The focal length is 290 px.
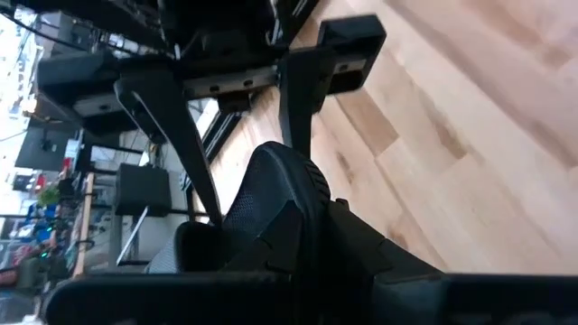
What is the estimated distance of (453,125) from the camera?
296mm

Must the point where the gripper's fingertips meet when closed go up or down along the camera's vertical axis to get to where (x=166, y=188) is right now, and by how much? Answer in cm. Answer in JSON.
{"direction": "down", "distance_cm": 27.5}

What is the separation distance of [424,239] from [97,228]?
12.580 ft

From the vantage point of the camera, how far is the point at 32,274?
294.2 centimetres

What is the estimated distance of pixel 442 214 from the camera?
0.958ft

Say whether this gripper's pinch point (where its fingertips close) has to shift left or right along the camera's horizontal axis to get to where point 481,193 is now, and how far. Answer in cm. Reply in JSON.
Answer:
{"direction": "right", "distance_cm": 16.6}

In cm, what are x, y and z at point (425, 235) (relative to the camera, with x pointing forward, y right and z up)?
(30.1, 13.9, -7.3)

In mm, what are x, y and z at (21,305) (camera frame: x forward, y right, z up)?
(2923, -2717, -1418)

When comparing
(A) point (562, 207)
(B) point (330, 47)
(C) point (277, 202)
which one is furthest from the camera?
(A) point (562, 207)

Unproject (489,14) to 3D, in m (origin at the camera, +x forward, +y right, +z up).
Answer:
(0.286, 0.197, 0.149)

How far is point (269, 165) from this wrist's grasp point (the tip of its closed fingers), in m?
0.028

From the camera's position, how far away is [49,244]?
3.166 metres

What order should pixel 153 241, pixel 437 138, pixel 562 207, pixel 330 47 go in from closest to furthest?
1. pixel 330 47
2. pixel 562 207
3. pixel 437 138
4. pixel 153 241

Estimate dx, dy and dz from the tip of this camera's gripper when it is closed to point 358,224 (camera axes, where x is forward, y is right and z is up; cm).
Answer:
(-2.5, 0.9, 0.2)

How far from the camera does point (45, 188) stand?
333.7 centimetres

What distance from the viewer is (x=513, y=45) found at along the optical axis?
0.873 feet

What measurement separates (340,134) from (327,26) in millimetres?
265

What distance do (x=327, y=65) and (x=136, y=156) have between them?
16.173ft

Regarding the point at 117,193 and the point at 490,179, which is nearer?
the point at 490,179

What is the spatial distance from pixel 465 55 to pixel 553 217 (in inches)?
6.73

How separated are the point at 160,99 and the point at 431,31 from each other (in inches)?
12.35

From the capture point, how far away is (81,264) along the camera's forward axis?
9.670 ft

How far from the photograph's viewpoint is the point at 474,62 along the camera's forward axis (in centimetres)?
29.0

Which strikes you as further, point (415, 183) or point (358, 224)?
point (415, 183)

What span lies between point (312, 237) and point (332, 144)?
0.343m

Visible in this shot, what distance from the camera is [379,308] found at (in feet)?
0.187
